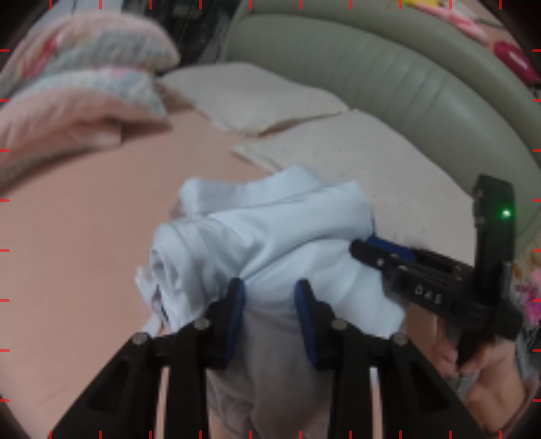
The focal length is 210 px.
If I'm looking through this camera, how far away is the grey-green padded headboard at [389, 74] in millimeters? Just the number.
429

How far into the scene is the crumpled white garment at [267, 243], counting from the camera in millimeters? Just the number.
144

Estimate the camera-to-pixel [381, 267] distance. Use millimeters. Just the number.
128

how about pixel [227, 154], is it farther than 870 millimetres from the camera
no

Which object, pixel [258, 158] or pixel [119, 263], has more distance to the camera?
pixel [258, 158]

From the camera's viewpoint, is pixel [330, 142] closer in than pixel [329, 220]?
no

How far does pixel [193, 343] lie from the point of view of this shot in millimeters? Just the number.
65

